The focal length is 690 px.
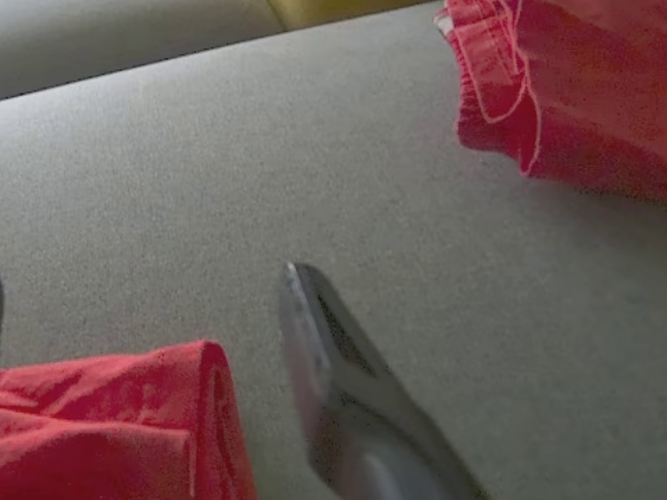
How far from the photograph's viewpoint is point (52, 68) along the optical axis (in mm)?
600

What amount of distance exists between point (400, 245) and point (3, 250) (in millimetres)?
166

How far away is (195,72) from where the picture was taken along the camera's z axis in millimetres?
424

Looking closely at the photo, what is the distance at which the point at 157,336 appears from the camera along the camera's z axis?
241mm

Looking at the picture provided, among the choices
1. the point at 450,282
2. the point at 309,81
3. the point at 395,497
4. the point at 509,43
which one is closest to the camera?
the point at 395,497

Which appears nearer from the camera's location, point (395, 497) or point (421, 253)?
point (395, 497)

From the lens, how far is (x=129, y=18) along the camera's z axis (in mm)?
622

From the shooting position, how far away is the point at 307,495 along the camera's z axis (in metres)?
0.20

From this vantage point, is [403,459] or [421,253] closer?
[403,459]

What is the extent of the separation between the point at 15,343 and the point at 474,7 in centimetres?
25.3

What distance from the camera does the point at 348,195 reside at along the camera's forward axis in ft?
0.98

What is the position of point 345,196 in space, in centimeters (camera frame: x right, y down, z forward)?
(0.4, -2.2, 29.6)

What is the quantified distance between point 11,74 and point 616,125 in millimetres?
525

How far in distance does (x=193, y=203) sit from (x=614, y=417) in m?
0.17

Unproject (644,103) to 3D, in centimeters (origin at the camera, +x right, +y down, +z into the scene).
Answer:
(10.7, -5.4, 28.0)

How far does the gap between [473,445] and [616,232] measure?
0.335 feet

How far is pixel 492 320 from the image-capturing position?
0.25 metres

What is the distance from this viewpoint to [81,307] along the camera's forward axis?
9.92 inches

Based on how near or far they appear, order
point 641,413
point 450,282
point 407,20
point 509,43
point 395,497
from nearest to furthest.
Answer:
point 395,497, point 641,413, point 450,282, point 509,43, point 407,20

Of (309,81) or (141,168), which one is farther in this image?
(309,81)

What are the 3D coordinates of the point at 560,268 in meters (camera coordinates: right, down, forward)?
(0.072, 0.005, 0.262)

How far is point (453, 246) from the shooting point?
271mm
